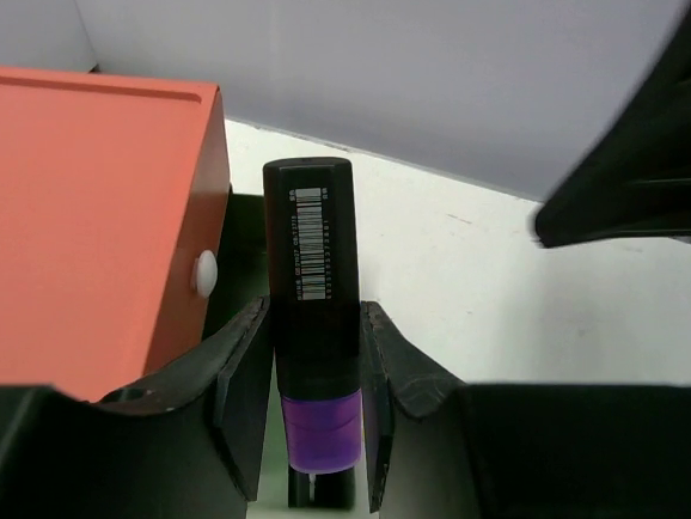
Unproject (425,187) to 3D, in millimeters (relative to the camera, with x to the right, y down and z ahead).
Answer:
(86, -78, 509)

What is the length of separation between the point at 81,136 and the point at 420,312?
30.4 cm

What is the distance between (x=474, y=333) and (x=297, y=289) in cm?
31.5

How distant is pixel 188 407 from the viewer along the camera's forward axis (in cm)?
6.6

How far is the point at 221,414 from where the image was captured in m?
0.07

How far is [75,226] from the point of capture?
0.17 m

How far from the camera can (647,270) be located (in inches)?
18.66

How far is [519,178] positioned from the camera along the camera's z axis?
559 mm

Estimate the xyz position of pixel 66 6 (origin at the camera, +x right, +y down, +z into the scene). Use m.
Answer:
(-0.316, -0.286, 0.517)

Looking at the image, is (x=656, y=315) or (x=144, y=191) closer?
(x=144, y=191)

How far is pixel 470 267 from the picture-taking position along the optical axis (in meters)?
0.46

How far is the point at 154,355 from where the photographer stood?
0.16 meters

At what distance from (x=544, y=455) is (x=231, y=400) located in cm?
6.1

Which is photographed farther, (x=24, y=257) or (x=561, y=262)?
(x=561, y=262)

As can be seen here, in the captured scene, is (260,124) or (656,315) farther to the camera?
(260,124)

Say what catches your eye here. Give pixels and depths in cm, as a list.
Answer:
- orange drawer (81, 218): 17.7 cm
- purple highlighter (310, 236): 12.9 cm

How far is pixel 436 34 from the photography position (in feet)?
1.48

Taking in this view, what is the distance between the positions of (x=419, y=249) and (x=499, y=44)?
0.21 meters
